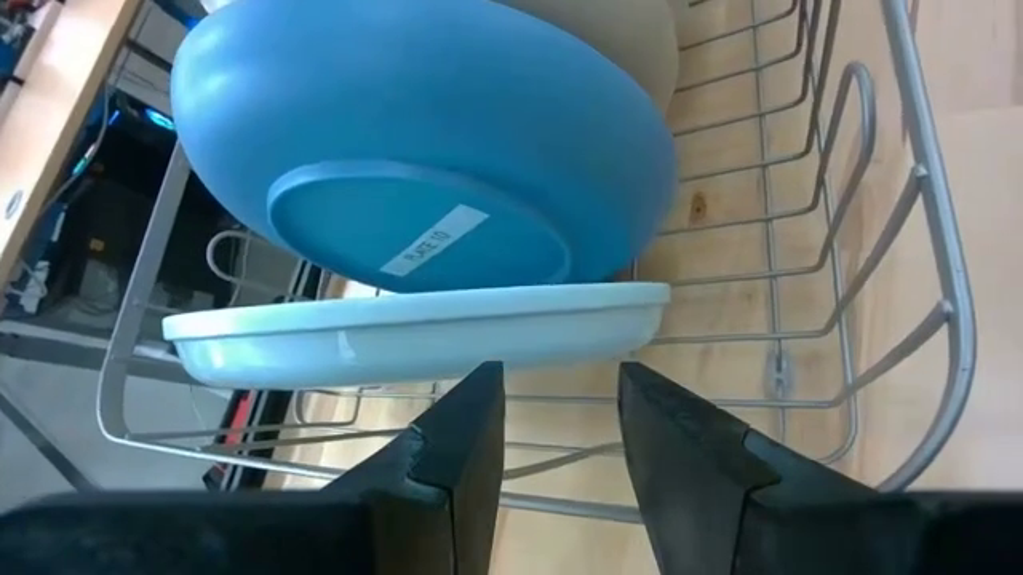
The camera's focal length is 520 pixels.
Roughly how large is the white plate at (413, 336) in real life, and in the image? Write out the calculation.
True span ≈ 13.4 cm
Edges: (179, 355), (659, 319)
Span in the image = sqrt((659 - 179)^2 + (355 - 319)^2) = 481 px
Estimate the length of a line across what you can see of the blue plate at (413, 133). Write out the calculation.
True span ≈ 16.0 cm
Edges: (184, 146), (672, 146)
Span in the image = 672 - 184 = 488 px
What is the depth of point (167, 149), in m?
2.054
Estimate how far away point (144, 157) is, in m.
1.966
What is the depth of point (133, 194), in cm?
190.0
